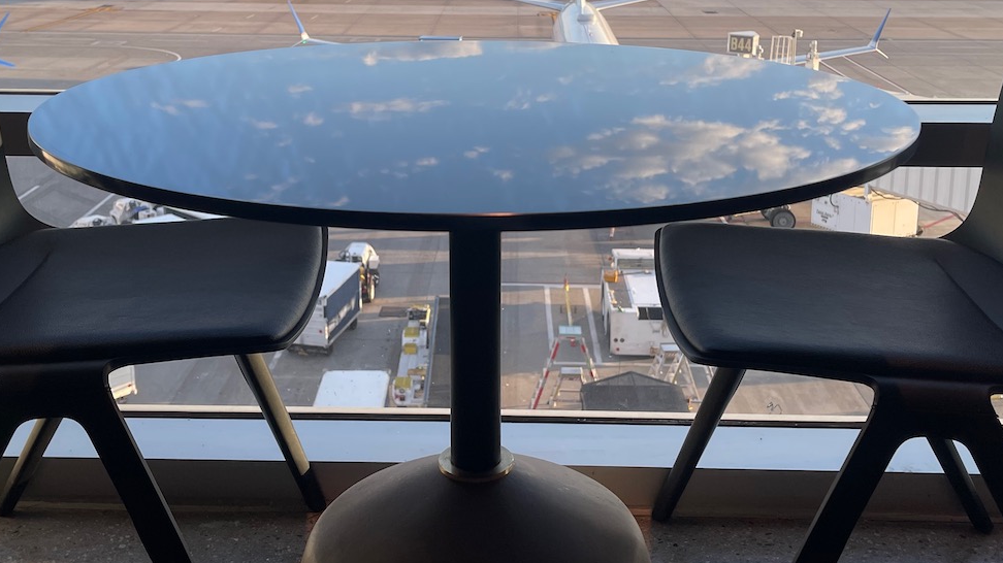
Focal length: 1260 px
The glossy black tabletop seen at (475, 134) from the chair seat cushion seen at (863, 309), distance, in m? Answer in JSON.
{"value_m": 0.46}
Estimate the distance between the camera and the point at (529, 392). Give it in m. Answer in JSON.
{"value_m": 1.84}
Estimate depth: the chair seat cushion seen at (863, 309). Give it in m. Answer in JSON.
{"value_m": 1.26}
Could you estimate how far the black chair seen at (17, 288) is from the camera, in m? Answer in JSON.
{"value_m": 1.32}
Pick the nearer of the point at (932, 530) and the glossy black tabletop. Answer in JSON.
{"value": "glossy black tabletop"}
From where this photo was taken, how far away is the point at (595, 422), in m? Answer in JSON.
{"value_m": 1.79}
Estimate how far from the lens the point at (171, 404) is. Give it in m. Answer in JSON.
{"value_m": 1.84}
